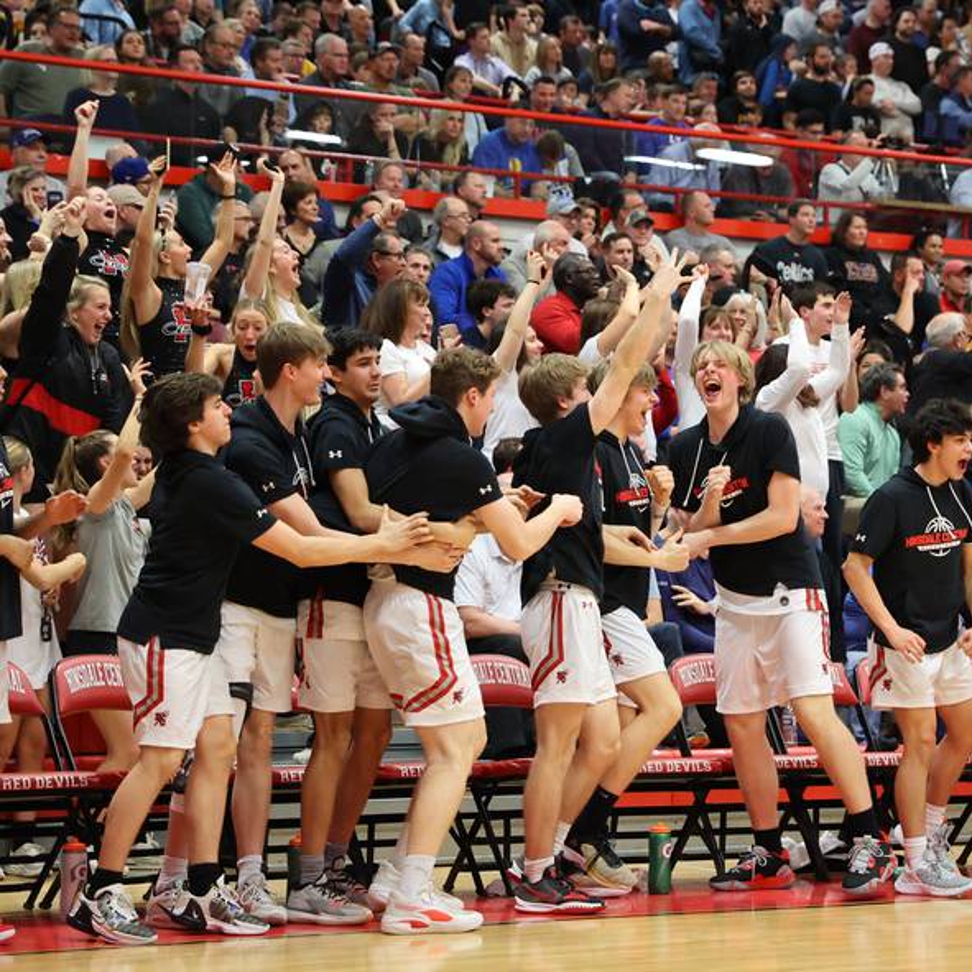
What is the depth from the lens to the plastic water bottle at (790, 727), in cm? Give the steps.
Edges: (781, 707), (794, 746)
True size across the line of sight ≈ 21.7 cm
Apparent size = √((794 - 781)² + (746 - 707)²) = 41 px
Focal length ≈ 1840 px
Distance = focal length × true size / apparent size = 1840 × 21.7 / 41 = 973.9 cm
